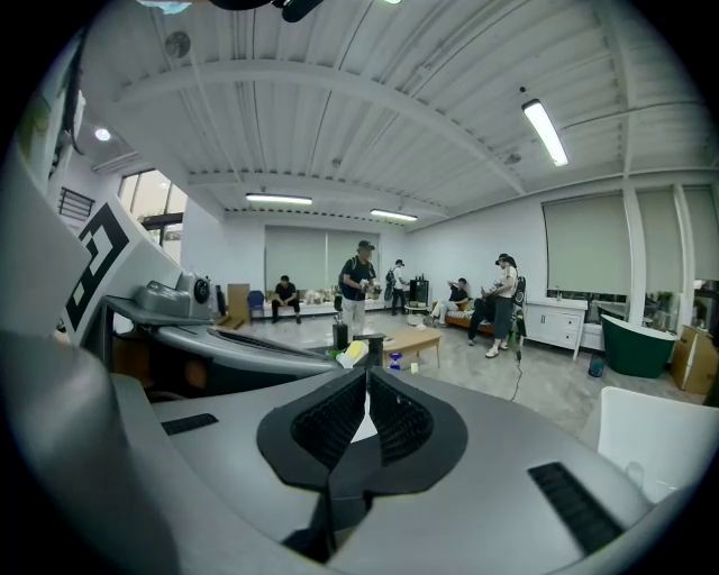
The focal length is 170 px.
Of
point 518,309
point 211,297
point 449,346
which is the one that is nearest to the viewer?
point 518,309

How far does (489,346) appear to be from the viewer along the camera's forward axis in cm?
230.2

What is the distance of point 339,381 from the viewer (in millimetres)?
93

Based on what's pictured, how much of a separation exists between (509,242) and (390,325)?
3.021m

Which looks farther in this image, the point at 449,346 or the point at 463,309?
the point at 463,309

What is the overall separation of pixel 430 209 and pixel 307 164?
2.802m

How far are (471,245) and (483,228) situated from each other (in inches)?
18.76

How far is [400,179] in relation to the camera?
106.14 inches

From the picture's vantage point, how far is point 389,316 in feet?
14.546

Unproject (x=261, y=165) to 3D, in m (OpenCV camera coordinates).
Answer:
(-1.652, -1.895, 2.066)

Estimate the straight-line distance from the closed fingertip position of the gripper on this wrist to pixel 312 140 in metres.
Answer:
2.575

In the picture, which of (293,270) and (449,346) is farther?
(293,270)

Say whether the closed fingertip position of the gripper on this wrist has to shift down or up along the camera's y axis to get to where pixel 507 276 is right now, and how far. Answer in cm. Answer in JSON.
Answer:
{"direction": "up", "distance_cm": 19.4}

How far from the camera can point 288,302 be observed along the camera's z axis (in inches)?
155.84

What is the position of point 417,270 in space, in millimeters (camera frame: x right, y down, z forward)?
(1573, -523, 5176)

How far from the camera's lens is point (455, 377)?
5.394 feet

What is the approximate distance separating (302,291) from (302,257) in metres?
0.929

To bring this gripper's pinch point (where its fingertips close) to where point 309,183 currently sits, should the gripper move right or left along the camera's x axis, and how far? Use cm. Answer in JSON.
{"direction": "left", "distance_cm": 99.4}

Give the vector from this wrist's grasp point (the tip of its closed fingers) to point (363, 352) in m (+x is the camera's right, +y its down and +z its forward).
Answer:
(-0.008, 0.225, 0.588)

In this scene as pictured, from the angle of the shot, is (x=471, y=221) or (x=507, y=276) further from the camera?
(x=471, y=221)

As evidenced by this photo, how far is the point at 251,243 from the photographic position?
12.667 ft

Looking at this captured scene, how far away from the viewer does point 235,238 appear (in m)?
3.680

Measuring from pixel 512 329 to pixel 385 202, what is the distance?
346.7 cm

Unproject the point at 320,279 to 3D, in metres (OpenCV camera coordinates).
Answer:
(-1.306, -0.218, 4.693)

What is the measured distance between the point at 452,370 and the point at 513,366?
0.847m

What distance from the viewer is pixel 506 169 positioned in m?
1.812

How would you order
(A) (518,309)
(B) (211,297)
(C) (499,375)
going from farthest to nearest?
(B) (211,297), (A) (518,309), (C) (499,375)
